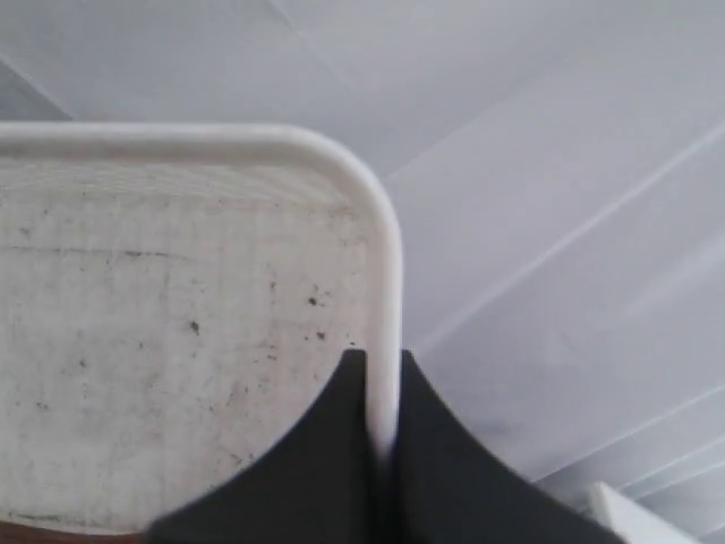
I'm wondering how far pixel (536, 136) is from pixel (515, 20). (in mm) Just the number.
120
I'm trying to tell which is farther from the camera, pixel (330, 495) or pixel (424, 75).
pixel (424, 75)
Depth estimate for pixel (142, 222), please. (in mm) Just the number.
206
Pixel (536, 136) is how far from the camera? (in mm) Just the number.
607
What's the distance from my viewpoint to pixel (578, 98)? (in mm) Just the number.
585
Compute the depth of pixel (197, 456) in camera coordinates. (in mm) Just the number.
204
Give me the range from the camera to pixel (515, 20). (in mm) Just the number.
561
